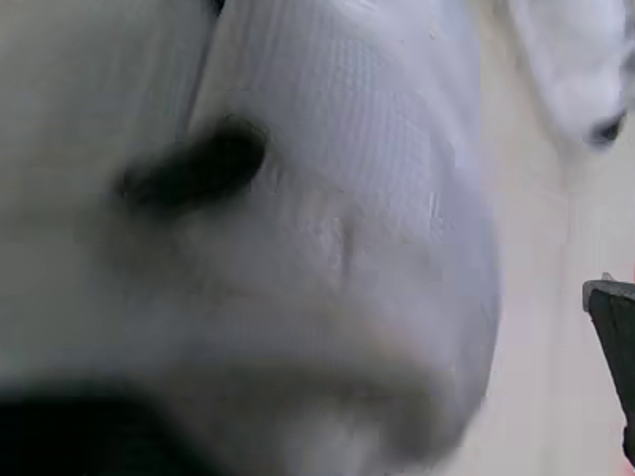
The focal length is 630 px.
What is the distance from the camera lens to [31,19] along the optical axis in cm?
10.4

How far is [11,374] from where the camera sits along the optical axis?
0.254 ft

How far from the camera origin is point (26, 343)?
0.081 m

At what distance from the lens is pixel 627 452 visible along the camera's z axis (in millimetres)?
87

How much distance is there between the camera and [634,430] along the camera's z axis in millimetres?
84

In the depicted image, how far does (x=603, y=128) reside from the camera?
0.365m

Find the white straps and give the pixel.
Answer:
(296, 175)

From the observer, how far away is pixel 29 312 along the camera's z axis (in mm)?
83

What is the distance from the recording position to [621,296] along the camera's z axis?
0.090 m
